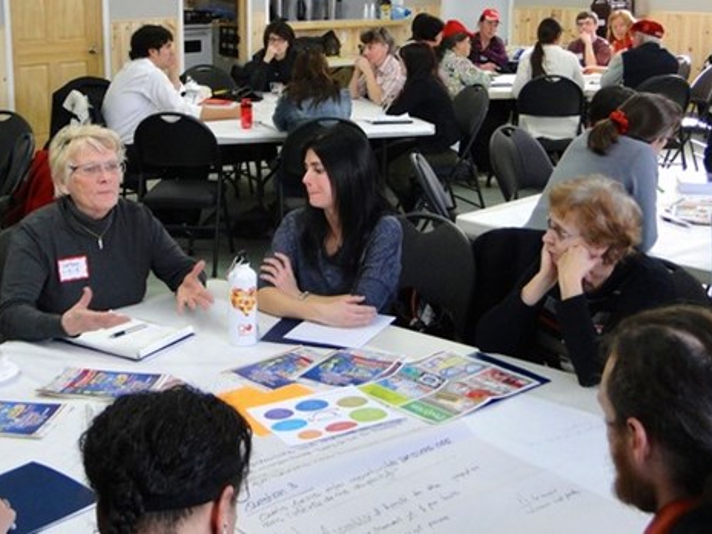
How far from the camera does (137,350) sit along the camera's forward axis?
2.55 meters

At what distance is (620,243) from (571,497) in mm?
872

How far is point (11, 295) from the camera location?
110 inches

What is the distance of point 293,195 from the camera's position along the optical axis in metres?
5.73

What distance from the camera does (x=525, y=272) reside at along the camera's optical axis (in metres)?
2.96

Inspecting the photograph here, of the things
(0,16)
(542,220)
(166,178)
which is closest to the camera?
(542,220)

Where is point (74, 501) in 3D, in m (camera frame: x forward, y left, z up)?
(1.87, 0.51, -0.42)

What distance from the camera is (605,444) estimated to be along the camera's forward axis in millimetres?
2129

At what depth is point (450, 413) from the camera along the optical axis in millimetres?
2257

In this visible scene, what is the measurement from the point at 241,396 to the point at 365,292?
0.75 m

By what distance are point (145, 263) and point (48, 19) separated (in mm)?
5470

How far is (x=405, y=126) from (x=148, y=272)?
326cm

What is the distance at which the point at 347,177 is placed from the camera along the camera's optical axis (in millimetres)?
3113

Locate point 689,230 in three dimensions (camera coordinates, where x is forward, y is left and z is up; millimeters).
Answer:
(3967, -1256, 136)

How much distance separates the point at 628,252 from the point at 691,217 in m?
1.61

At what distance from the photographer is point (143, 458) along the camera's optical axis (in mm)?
1230

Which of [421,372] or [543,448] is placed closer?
[543,448]

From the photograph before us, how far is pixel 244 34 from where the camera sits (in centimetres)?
962

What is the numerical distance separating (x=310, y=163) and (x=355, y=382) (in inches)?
36.8

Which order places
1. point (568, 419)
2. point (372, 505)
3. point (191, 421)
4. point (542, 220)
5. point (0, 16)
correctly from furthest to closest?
1. point (0, 16)
2. point (542, 220)
3. point (568, 419)
4. point (372, 505)
5. point (191, 421)

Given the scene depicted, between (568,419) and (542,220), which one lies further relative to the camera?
(542,220)

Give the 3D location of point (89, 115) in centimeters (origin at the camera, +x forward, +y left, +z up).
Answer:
(609, 157, 89)

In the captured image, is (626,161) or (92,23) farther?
(92,23)
